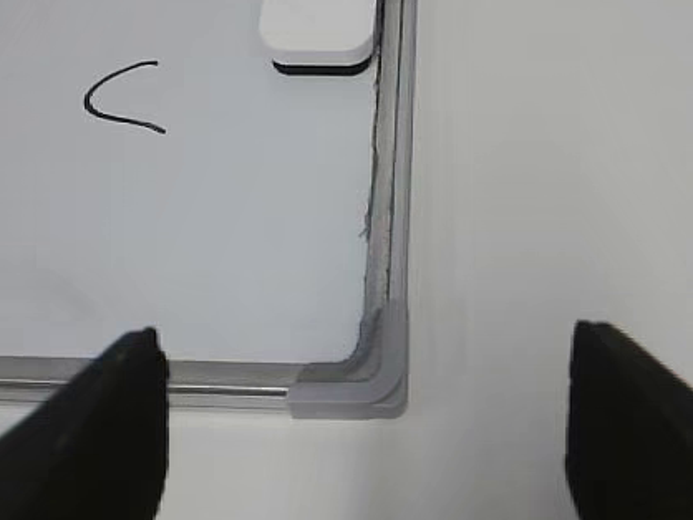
I'd like to know which is nearer the camera: the spot at (173, 328) or the spot at (267, 47). The spot at (173, 328) is closer to the camera.
Compare the depth of the spot at (569, 234) and the spot at (423, 73); which is closer to the camera? Closer: the spot at (569, 234)
Give me the depth of the spot at (295, 250). 15.3 in or so.
